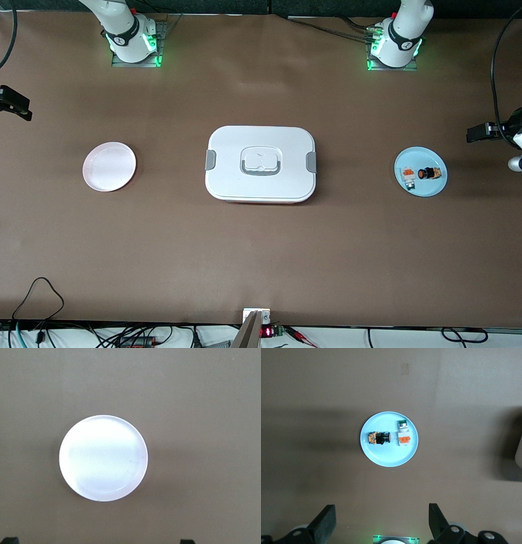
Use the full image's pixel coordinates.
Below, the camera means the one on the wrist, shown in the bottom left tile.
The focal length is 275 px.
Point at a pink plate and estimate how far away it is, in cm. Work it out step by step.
Pixel: (103, 456)
Edges: (59, 458), (148, 458)
Size in the image = 148 - 59 = 89 px
True size ≈ 18.7 cm
Distance = focal length * true size / size in the image = 275 * 18.7 / 89 = 57.8 cm
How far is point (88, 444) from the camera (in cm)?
58.2
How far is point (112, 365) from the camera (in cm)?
55.9
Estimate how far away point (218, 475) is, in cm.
60.8
